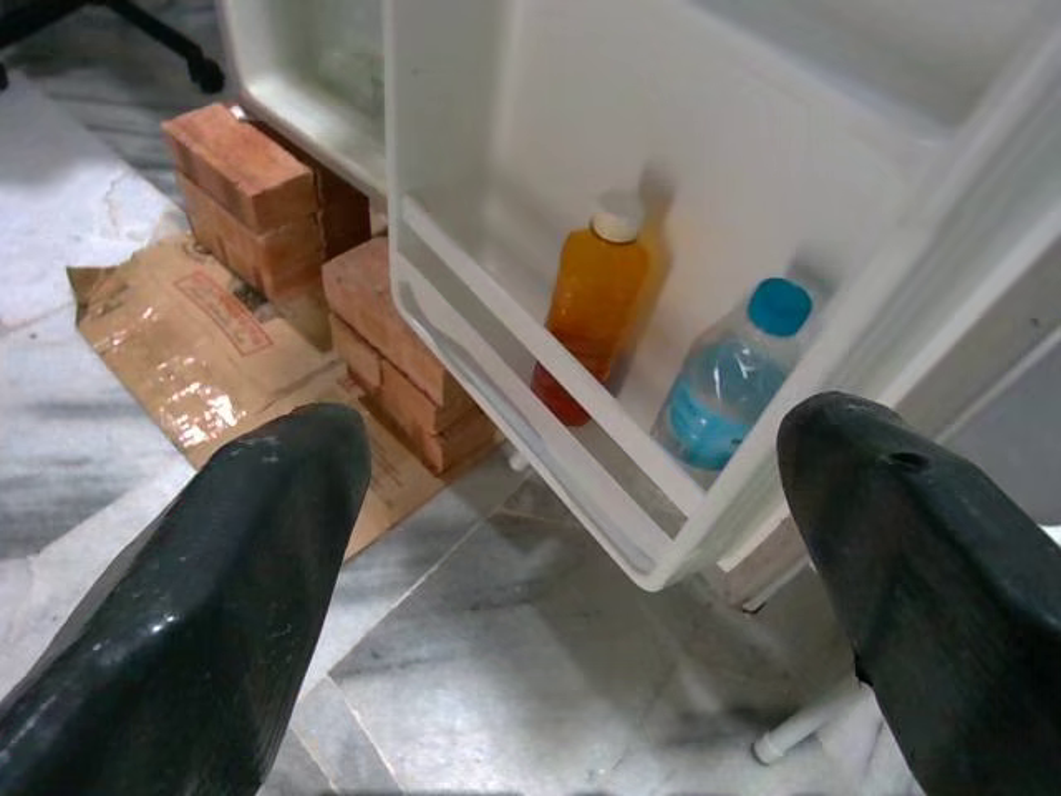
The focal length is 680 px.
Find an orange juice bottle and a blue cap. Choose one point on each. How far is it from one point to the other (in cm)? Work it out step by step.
Orange juice bottle: pixel (602, 274), depth ≈ 41.1 cm
Blue cap: pixel (780, 307), depth ≈ 32.6 cm
Difference across the image ≈ 8.4 cm
Depth difference = 41.1 − 32.6 = 8.5 cm
Straight-line distance = √(difference across the image² + depth difference²) = √(8.4² + 8.5²) = 12.0 cm
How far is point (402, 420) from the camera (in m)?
0.826
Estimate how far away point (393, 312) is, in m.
0.704
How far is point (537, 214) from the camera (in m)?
0.512
